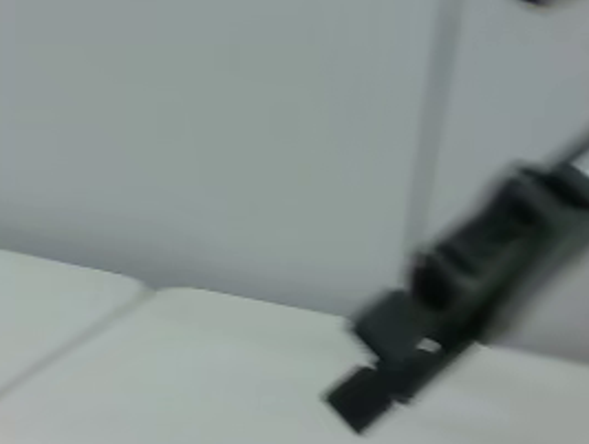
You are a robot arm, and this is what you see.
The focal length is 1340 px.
Please determine whether the point at [190, 197] is closer to the camera than the point at [175, 398]. Answer yes or no. no
How far are the point at [499, 98] and the point at [175, 398] from each other (inches)? Tell me briefly. Just about 11.2 inches.
Is the point at [265, 259] less than 20 inches from the camera? Answer yes or no. no
Estimate, in the real 3D scene, the distance from the point at [358, 438] to the point at [265, 259]. Use inches. Tell me briefly. approx 9.3 inches
From this vantage point, how far off is the point at [115, 129] (inches)? Tell me briefly. Approximately 36.2 inches.
